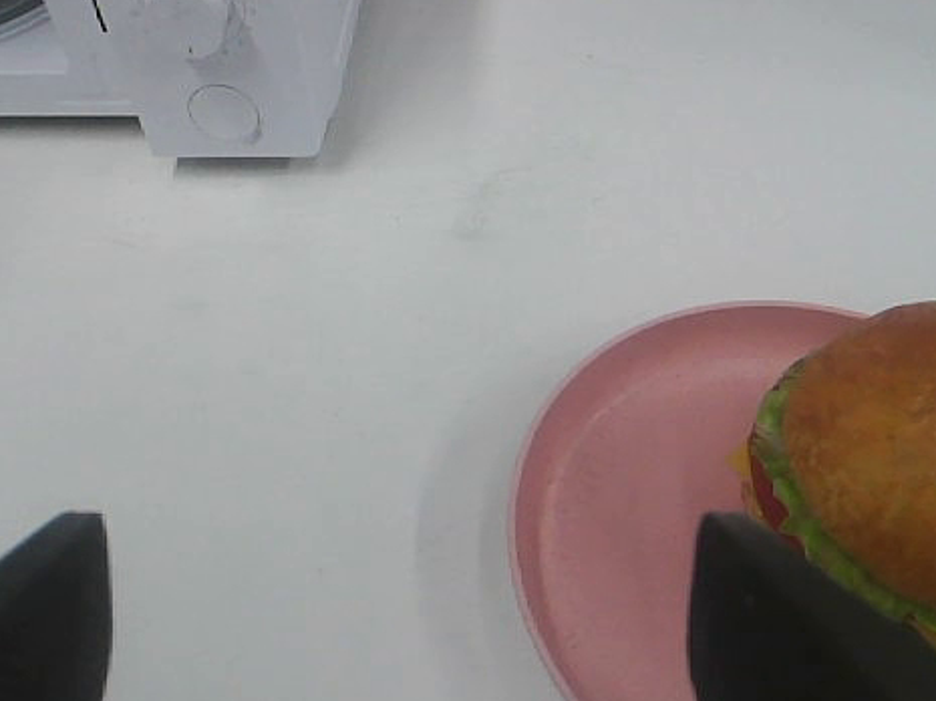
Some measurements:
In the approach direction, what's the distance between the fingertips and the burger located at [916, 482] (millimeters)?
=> around 132 mm
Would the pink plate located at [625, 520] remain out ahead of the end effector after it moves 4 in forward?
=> yes
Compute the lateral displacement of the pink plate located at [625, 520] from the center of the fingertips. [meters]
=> 0.089 m right
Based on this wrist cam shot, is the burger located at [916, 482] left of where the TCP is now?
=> no
